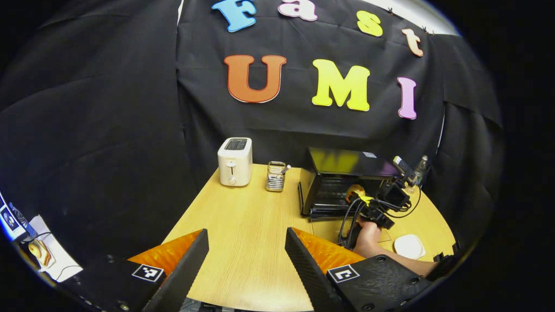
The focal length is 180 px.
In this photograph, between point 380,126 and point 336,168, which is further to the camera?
point 380,126

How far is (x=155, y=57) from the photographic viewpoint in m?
0.498

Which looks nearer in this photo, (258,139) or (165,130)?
(165,130)

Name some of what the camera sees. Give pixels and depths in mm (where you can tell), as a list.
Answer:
- black cloth booth wall (94, 121)
- pale wooden tabletop (242, 230): 445 mm

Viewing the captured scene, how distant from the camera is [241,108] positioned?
32.69 inches

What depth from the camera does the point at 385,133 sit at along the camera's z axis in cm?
88.5

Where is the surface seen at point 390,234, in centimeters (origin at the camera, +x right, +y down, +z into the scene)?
(39.2, 28.7, 43.9)

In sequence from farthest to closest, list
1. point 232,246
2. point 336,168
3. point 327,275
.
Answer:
point 336,168
point 232,246
point 327,275

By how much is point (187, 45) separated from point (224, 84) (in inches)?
12.96

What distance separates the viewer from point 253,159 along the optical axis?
0.933m

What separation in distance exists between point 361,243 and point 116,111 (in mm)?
855

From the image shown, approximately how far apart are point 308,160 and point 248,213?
280 mm

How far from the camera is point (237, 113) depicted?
32.90 inches

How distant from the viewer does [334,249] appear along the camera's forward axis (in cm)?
10.4

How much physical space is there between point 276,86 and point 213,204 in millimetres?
669

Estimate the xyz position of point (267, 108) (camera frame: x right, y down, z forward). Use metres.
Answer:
(-0.043, -0.270, 0.840)

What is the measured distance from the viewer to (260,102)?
827 millimetres

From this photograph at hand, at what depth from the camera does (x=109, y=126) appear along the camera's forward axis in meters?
0.396
